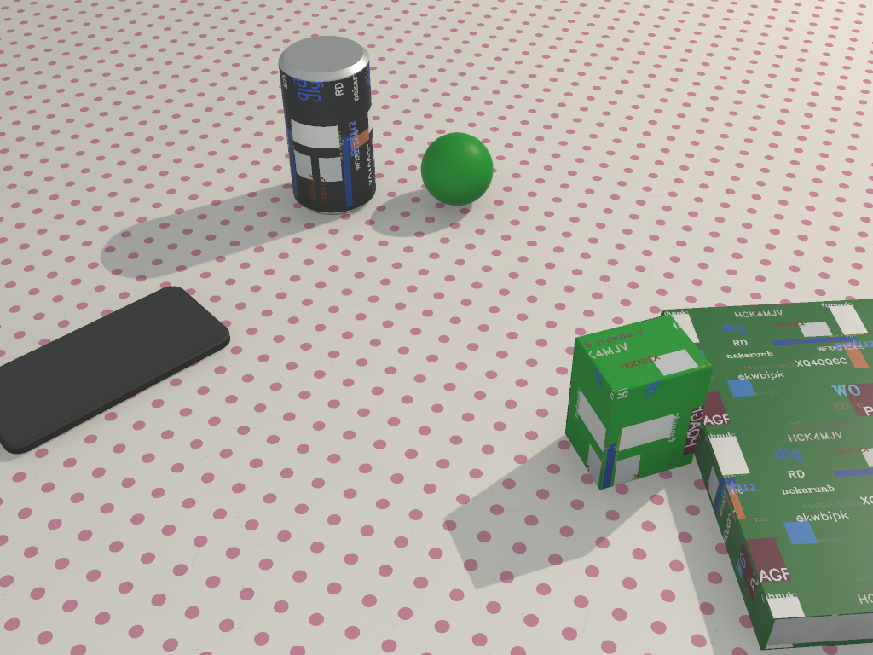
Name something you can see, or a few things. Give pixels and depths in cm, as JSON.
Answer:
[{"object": "can", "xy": [328, 124], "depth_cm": 77.7}, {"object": "ball", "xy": [457, 169], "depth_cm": 80.3}]

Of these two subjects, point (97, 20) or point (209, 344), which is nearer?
point (209, 344)

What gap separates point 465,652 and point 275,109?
22.54 inches

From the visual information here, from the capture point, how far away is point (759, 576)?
21.38 inches

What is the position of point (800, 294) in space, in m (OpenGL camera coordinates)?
(0.258, 0.023, -0.757)

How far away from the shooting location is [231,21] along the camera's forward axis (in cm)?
109.5

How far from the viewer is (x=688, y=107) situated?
0.956 meters

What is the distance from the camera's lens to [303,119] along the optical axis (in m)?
0.779

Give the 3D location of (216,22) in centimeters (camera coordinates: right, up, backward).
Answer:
(-22.5, 31.2, -109.3)

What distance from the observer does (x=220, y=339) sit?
71.3 cm

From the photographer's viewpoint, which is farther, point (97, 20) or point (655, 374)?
point (97, 20)

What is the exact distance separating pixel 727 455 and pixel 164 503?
0.324m

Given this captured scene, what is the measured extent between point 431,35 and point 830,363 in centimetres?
57.1

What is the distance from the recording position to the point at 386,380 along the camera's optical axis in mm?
694

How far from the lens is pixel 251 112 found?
956mm

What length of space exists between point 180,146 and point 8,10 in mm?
354

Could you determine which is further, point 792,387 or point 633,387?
point 792,387

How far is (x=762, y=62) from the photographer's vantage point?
40.15 inches
